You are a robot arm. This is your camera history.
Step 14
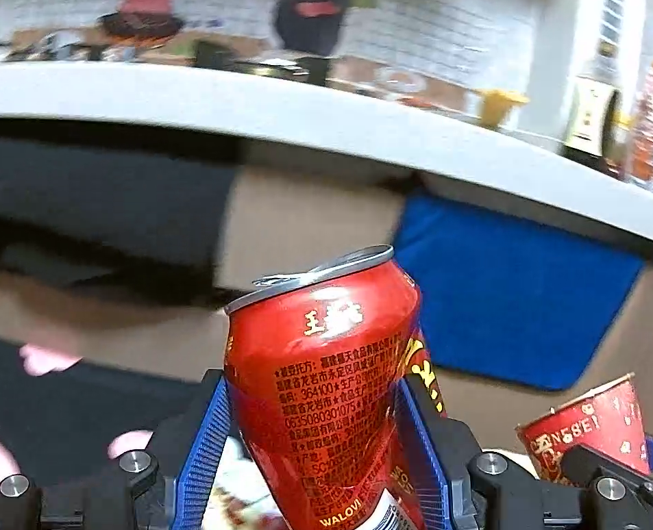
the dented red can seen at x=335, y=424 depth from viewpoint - 9 cm
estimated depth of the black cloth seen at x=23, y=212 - 33 cm
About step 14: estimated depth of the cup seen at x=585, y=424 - 16 cm
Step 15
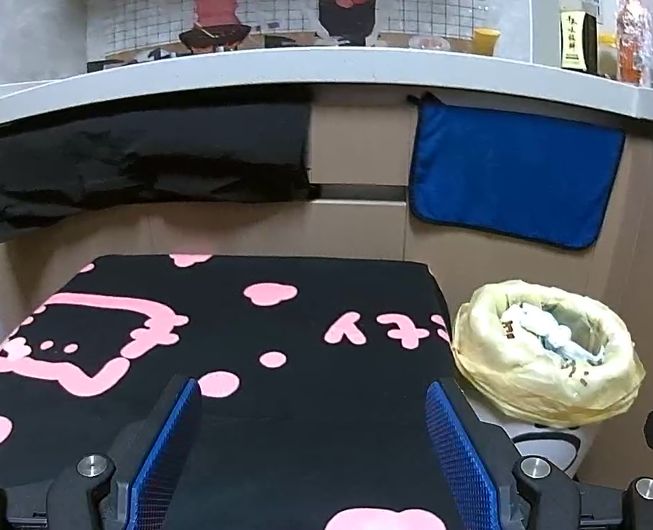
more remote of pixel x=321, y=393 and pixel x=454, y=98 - Pixel x=454, y=98
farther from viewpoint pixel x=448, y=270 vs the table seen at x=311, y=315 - Pixel x=448, y=270
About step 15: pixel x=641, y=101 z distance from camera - 51 cm
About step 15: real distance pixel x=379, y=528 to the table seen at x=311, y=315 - 31 cm
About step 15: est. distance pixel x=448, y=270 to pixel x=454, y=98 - 28 cm
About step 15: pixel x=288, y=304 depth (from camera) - 56 cm
